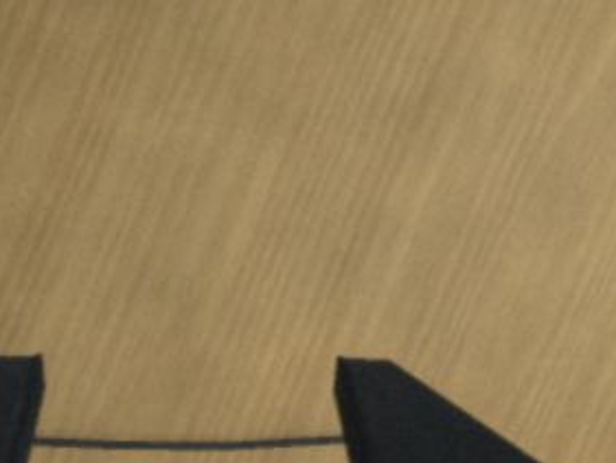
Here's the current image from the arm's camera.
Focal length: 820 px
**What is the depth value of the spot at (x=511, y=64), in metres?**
0.451 metres.

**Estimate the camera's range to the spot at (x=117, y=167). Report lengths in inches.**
15.5 inches.

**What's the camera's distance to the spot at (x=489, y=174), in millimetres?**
458 millimetres.

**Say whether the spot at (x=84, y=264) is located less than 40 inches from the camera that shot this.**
Yes.

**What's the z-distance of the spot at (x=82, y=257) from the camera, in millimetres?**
395 millimetres.

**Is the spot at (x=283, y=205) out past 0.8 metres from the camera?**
No.

